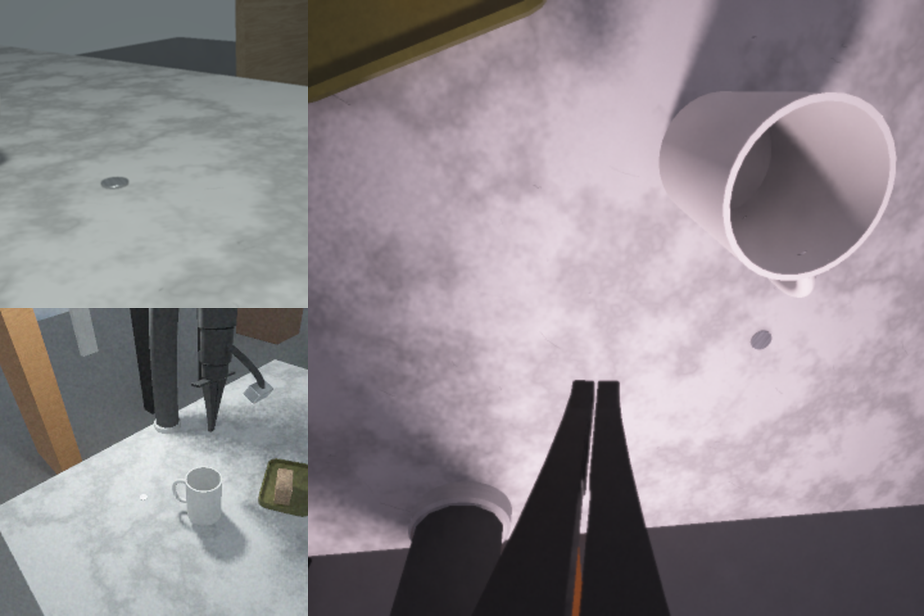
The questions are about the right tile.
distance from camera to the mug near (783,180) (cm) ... 26
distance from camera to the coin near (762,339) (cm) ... 36
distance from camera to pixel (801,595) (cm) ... 209
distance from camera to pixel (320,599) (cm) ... 150
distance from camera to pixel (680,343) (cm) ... 35
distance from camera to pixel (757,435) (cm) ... 42
